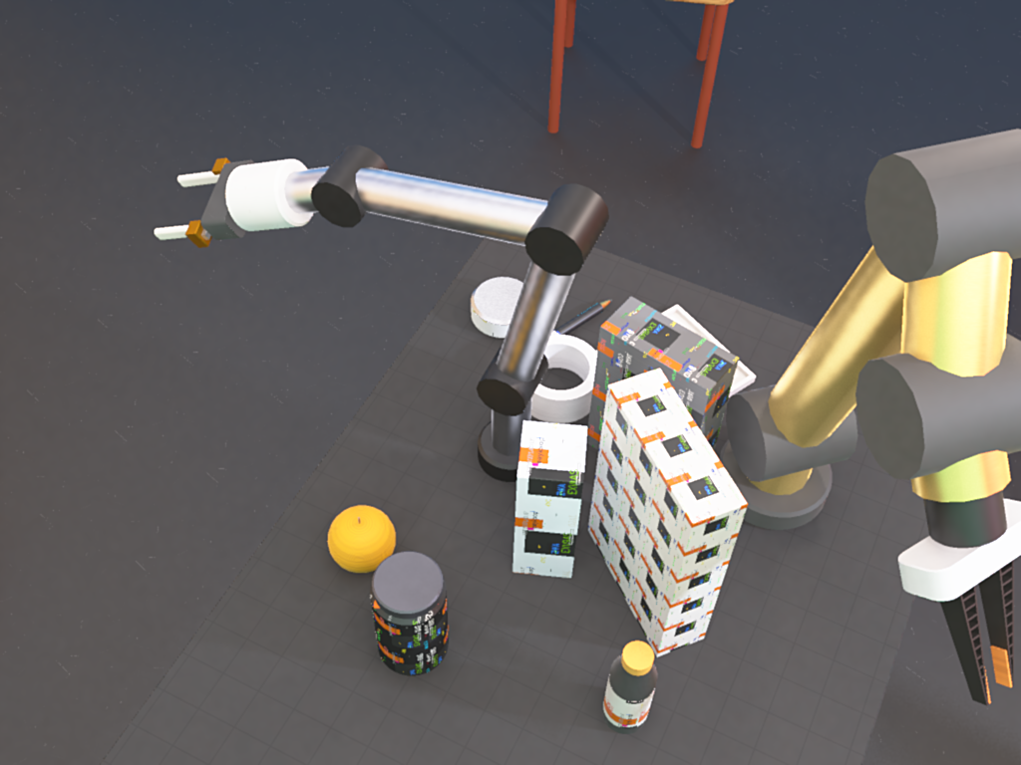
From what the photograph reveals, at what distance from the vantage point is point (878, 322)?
104.9 cm

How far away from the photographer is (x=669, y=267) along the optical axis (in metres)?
2.853

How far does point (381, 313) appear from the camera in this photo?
2741 millimetres

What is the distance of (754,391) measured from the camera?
132.5cm

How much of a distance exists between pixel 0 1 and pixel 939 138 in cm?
268.3

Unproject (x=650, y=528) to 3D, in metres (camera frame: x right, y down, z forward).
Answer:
(0.140, 0.146, 1.187)

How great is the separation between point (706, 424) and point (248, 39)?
249.5 centimetres

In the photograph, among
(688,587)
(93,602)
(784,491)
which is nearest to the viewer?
(688,587)

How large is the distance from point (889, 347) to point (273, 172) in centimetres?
65.2

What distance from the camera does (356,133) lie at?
313.1cm

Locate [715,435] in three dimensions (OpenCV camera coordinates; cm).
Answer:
(23.7, 6.2, 137.5)

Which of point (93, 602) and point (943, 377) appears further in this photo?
point (93, 602)

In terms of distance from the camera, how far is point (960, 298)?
923 mm

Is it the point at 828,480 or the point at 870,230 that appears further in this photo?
the point at 828,480

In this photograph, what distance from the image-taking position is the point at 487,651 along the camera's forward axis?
4.238 ft

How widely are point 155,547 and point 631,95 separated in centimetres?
177.1

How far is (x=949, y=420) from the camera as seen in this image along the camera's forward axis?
3.040ft
